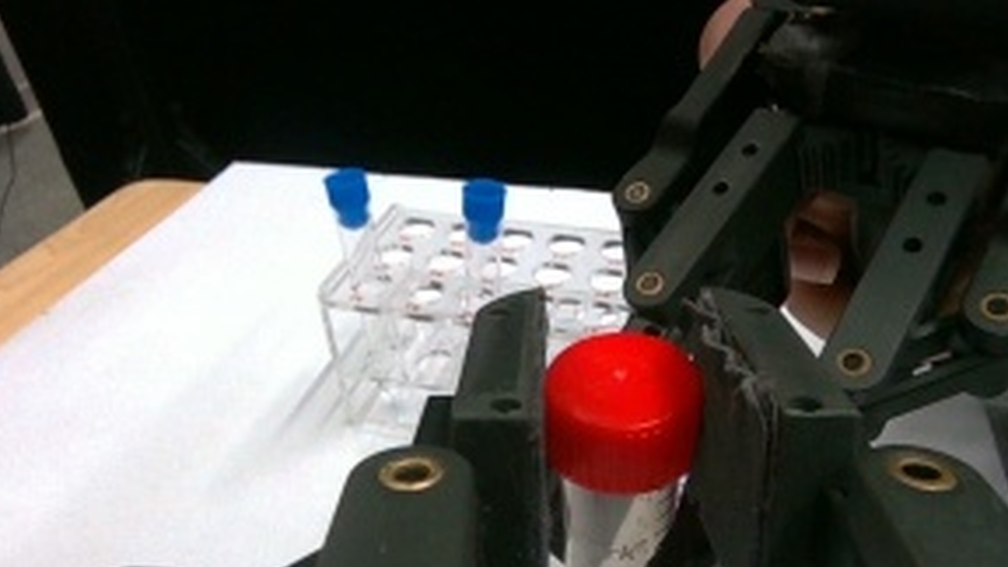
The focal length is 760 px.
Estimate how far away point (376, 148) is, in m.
1.199
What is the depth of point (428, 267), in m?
0.327
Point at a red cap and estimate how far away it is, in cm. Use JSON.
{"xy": [624, 390], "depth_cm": 8.8}
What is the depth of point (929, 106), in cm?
13.9
